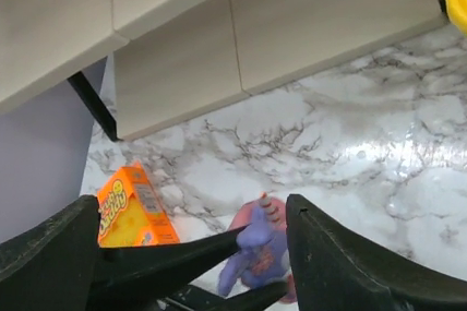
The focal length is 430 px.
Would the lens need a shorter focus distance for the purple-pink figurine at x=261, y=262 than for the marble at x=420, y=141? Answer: yes
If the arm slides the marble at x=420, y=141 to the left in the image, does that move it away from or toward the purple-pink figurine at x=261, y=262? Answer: toward
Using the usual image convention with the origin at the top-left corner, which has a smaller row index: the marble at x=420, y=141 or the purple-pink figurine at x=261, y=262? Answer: the marble
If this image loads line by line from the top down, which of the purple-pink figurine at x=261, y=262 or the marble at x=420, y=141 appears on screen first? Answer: the marble
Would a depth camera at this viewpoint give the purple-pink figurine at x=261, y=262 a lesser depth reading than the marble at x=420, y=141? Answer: yes
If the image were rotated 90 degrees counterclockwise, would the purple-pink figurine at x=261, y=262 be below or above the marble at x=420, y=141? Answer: below
